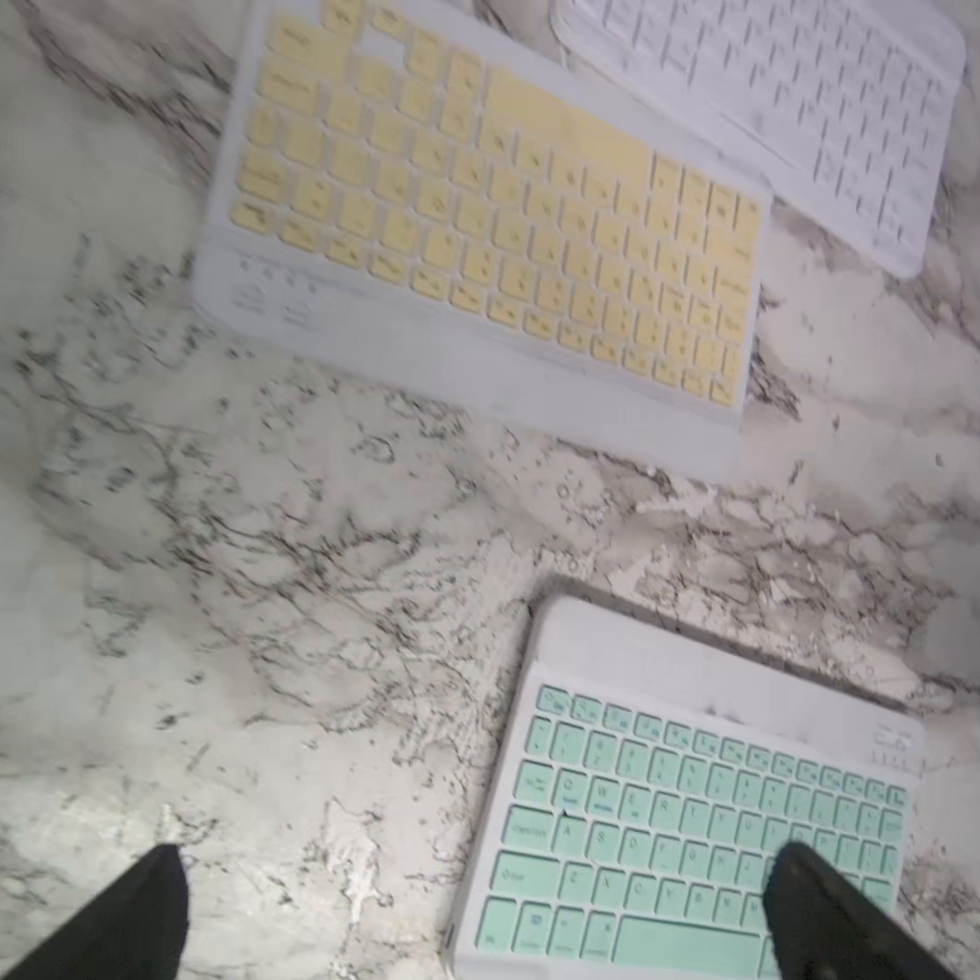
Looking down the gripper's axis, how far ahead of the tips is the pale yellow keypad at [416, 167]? Close to 0.21 m.
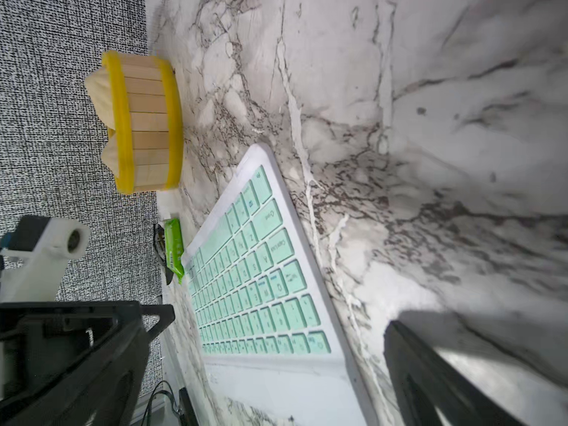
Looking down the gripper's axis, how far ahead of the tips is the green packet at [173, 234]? Close to 0.20 m.
